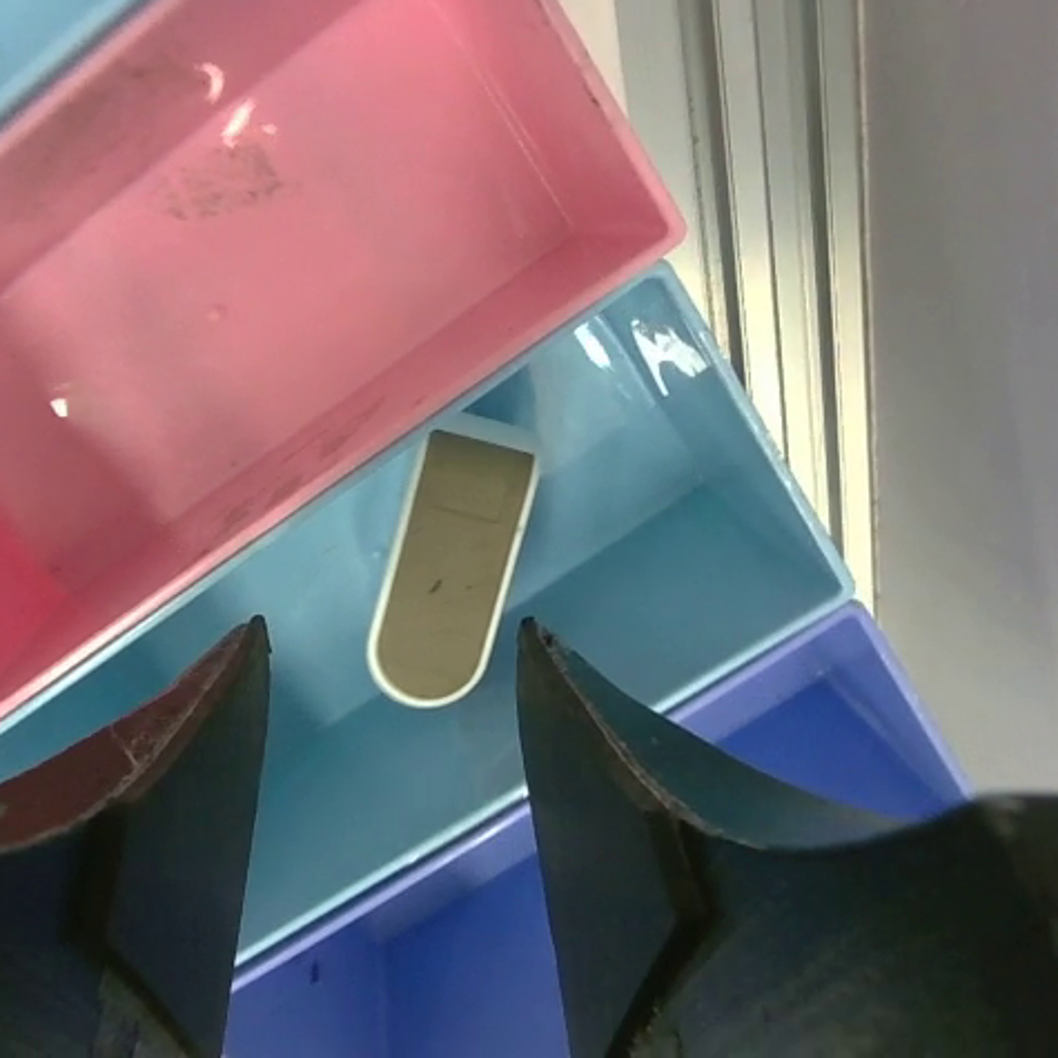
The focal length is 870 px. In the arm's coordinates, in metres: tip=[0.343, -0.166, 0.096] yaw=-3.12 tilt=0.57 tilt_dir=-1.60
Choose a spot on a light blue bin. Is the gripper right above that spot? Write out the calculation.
Light blue bin: at (678, 555)
Going straight down, the gripper lands at: (387, 557)
Offset right in the picture ≈ 0.073 m
Offset up in the picture ≈ -0.008 m
Picture right, in the arm's axes = (cos(yaw), sin(yaw)) = (cos(-3.12), sin(-3.12)) = (-1.000, -0.022)
Picture up, in the arm's axes = (-sin(yaw), cos(yaw)) = (0.022, -1.000)
Move = offset right · picture right + offset up · picture up = 0.073 · (-1.000, -0.022) + (-0.008) · (0.022, -1.000) = (-0.073, 0.006) m
Goal = tip + move = (0.343, -0.166) + (-0.073, 0.006) = (0.270, -0.160) m
Length of the move = √((-0.073)² + 0.006²) = 0.073 m
Lined up (within 0.02 m)? 0.073 ≥ 0.02, so no
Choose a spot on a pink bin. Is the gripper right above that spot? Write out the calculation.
Pink bin: at (286, 217)
Going straight down, the gripper lands at: (387, 557)
Offset right in the picture ≈ -0.022 m
Offset up in the picture ≈ 0.073 m
Picture right, in the arm's axes = (cos(yaw), sin(yaw)) = (cos(-3.12), sin(-3.12)) = (-1.000, -0.022)
Picture up, in the arm's axes = (-sin(yaw), cos(yaw)) = (0.022, -1.000)
Move = offset right · picture right + offset up · picture up = -0.022 · (-1.000, -0.022) + 0.073 · (0.022, -1.000) = (0.024, -0.073) m
Goal = tip + move = (0.343, -0.166) + (0.024, -0.073) = (0.367, -0.239) m
Length of the move = √(0.024² + (-0.073)²) = 0.077 m
Lined up (within 0.02 m)? 0.077 ≥ 0.02, so no
